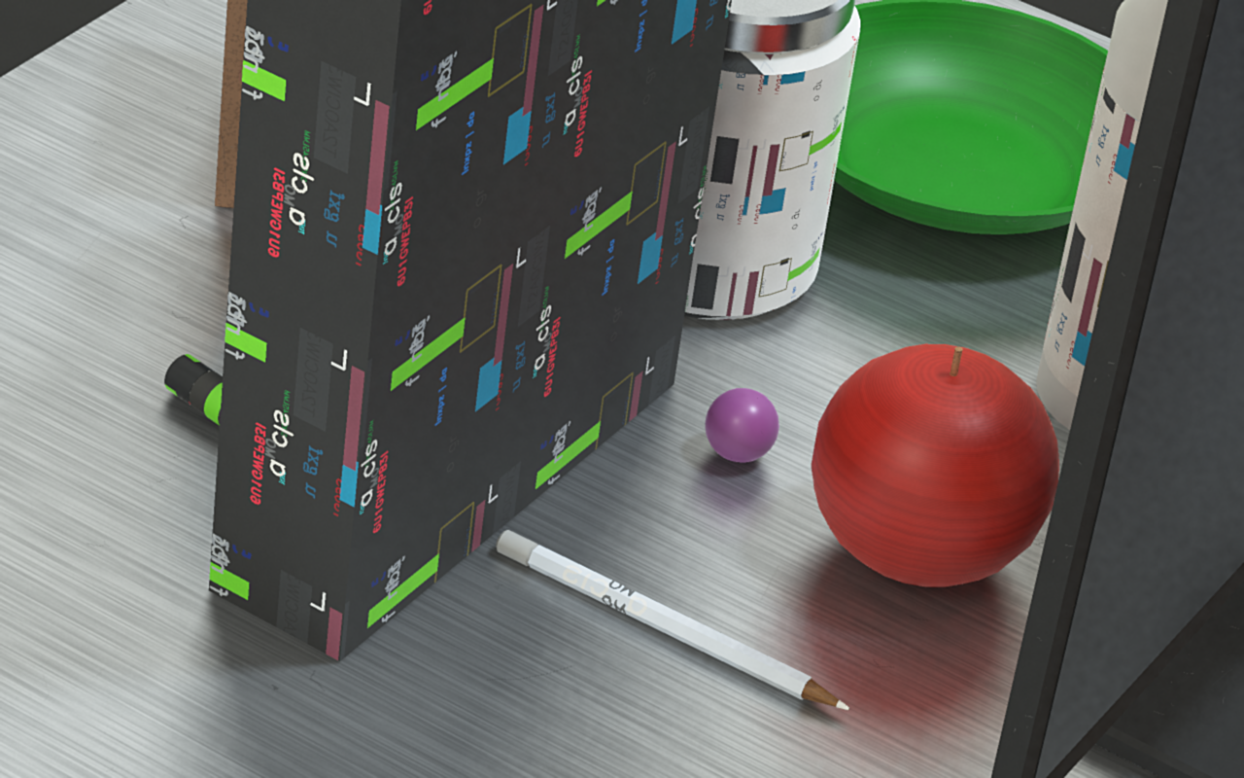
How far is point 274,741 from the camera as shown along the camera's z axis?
121.5 centimetres

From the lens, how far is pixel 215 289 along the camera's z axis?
1.402 metres

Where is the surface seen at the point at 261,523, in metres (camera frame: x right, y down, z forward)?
(-0.113, 0.042, 1.238)

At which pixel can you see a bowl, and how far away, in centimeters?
(968, 115), 154.5 centimeters

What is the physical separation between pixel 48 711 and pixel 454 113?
0.228 metres

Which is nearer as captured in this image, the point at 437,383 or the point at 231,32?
the point at 437,383

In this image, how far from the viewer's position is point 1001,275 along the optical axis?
4.807 feet

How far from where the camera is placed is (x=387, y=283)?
1167 millimetres

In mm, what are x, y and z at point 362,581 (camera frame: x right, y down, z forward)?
(-82, 60, 1237)

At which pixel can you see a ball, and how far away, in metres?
[742,425], 1.338 metres

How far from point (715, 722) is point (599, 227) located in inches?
6.51

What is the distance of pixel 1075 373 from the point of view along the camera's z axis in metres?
1.380

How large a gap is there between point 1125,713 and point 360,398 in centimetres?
26.9

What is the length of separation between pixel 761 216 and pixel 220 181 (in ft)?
0.662

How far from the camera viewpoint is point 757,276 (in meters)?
1.406

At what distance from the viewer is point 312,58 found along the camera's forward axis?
1.132 meters

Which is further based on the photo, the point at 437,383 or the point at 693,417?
the point at 693,417

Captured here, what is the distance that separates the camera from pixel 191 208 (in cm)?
144.0
